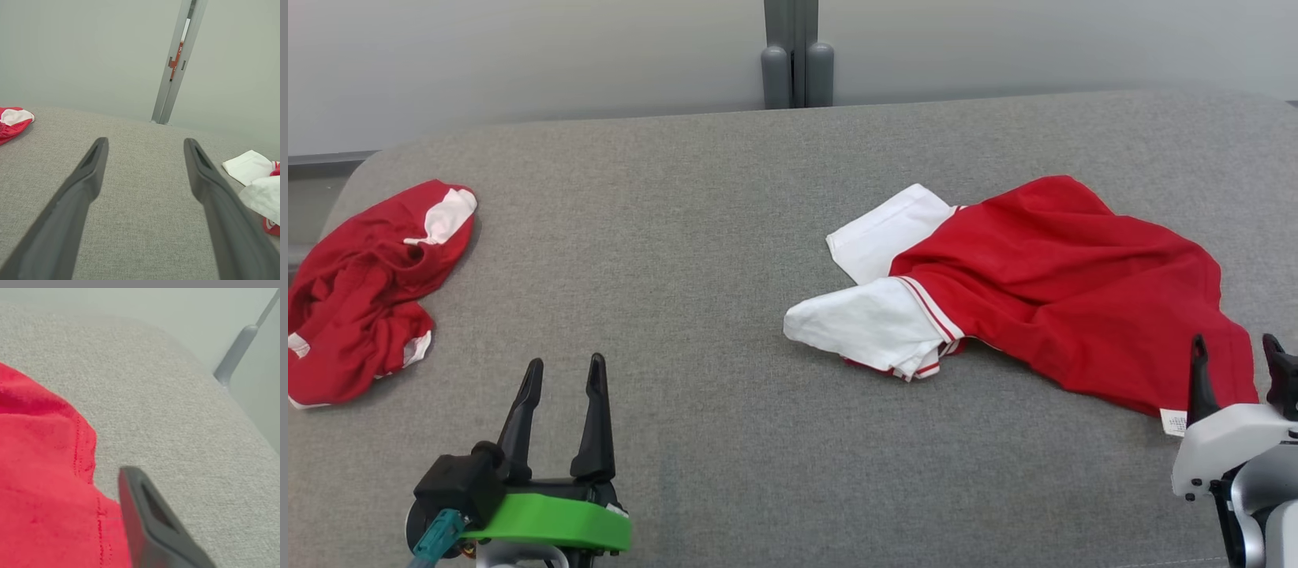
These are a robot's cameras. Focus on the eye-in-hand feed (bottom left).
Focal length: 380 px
Q: What depth would a depth sensor at the camera report for the surface at <42, 420>? Give it in centimeters. Number only.
A: 23.7
Q: Is the surface at <217, 369> nearer the camera than the surface at <100, 464>, or is it the reverse?
A: surface at <100, 464>
Q: Please tell me the depth of the surface at <13, 487> as seen from the camera. Give it in centimeters. Number only.
A: 19.4
